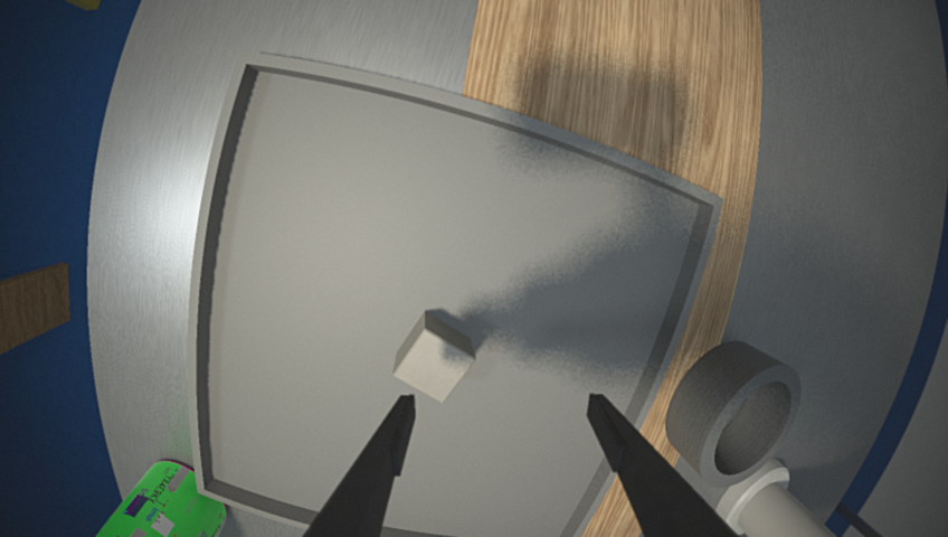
Looking through the wrist camera, the vertical separation between the gripper's forward line and the tray at pixel <401, 237> is 5.2 centimeters up.
The forward offset of the roll of tape at pixel <716, 403> from the gripper's fingertips along the gripper's pointing direction is 6.4 centimeters.
Aligning the fingers with the surface at <530, 266>, as seen in the wrist camera, takes a vertical move of 3.5 centimeters up.
For a straight-on approach to the roll of tape at pixel <716, 403>, shift the end effector 14.0 centimeters to the right and 4.7 centimeters down.
